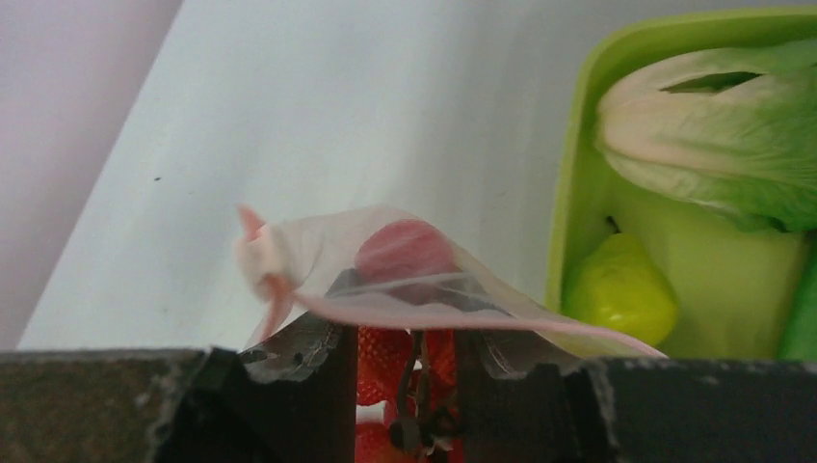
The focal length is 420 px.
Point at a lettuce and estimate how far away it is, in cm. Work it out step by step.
Location: (713, 125)
Opposite edges: (705, 49), (705, 205)
Size in pixels = 205 - 49 = 156 px
True size: about 11.0 cm
Depth = focal length * true size / size in pixels = 420 * 11.0 / 156 = 29.6 cm
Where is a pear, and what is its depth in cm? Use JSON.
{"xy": [620, 289], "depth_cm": 26.8}
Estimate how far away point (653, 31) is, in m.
0.30
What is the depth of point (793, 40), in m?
0.28
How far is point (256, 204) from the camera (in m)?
0.43
